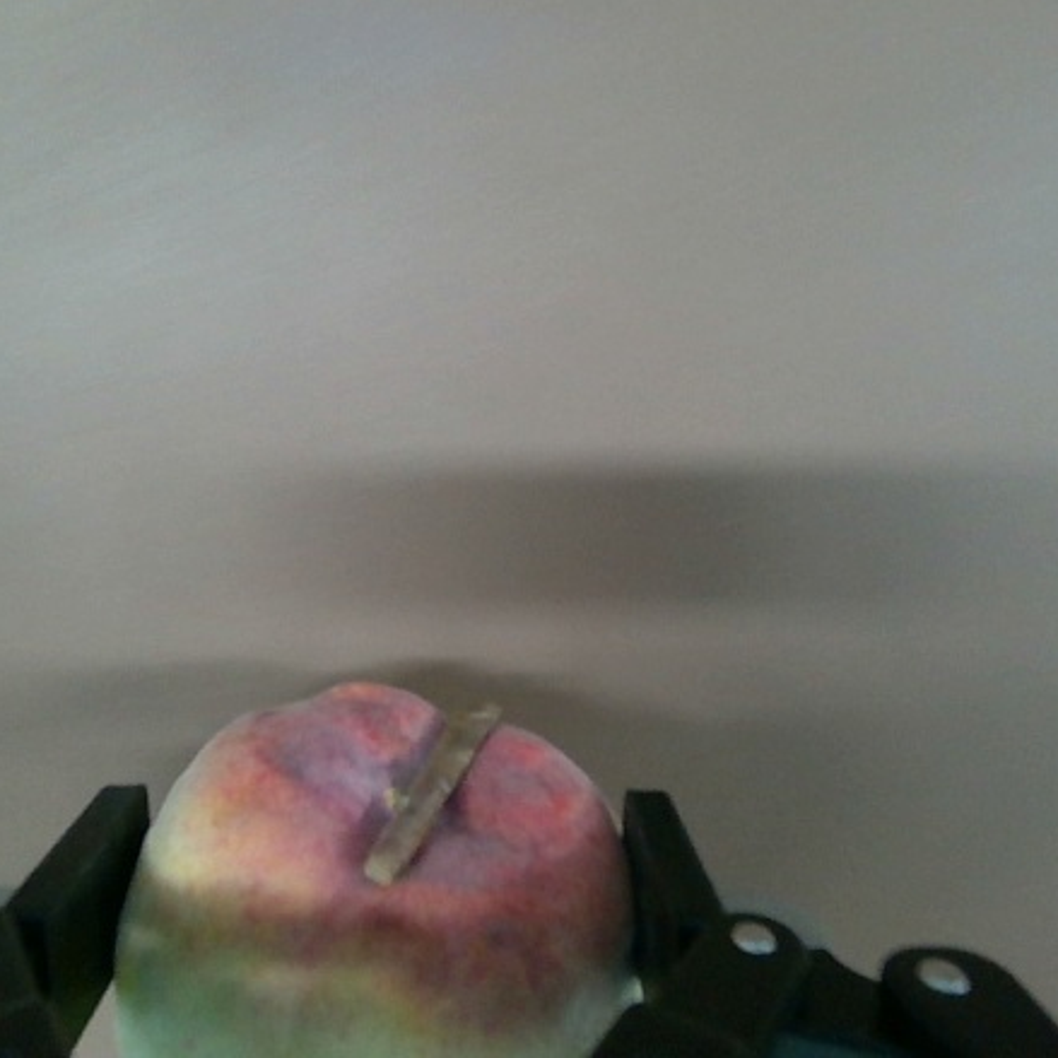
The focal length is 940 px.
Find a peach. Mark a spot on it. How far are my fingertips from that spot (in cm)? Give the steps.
Where the fingertips would meet: at (392, 823), depth ≈ 16.4 cm
Peach: at (259, 950), depth ≈ 11.4 cm
Ahead = object depth − fingertip depth = 11.4 − 16.4 = -5.0 cm
Right of the fingertips ≈ -1.3 cm
Down from the fingertips ≈ -0.2 cm
Distance = √(ahead² + right² + down²) = √((-5.0)² + (-1.3)² + (-0.2)²) = 5.2 cm
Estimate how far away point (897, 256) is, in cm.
19.3
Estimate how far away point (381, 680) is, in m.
0.21
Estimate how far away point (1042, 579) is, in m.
0.20
